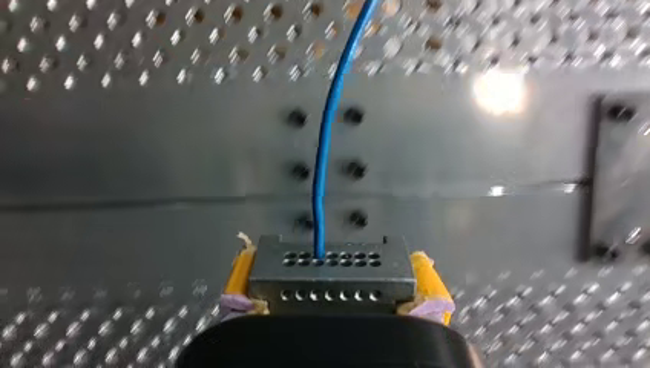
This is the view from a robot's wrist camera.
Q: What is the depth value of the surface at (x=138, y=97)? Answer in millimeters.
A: 246 millimeters, roughly.
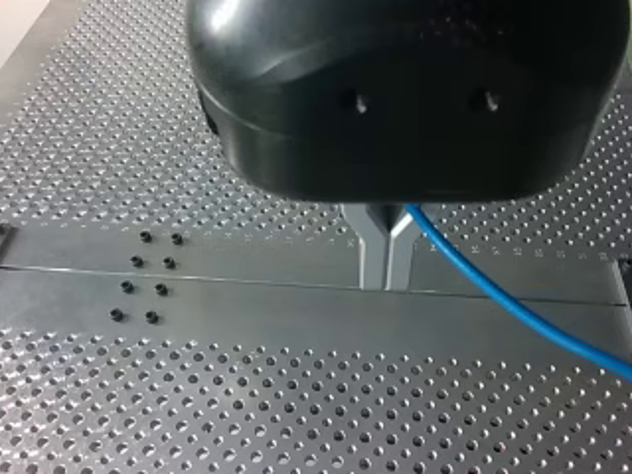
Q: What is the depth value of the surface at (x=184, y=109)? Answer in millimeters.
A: 718 millimeters, roughly.
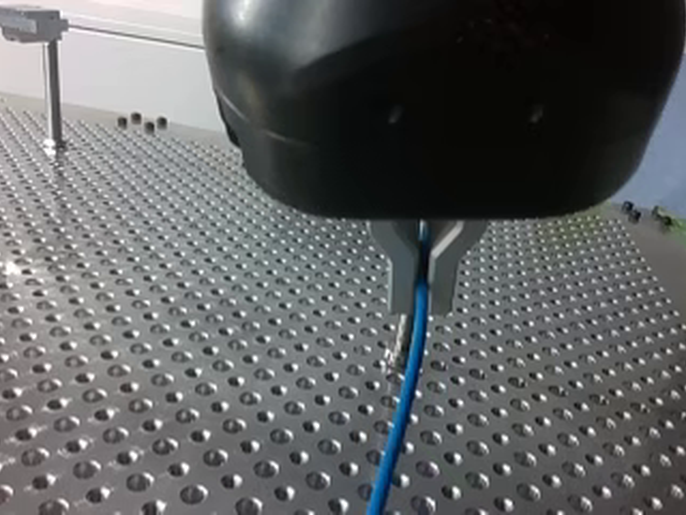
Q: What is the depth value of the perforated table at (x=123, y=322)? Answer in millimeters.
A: 335 millimeters, roughly.
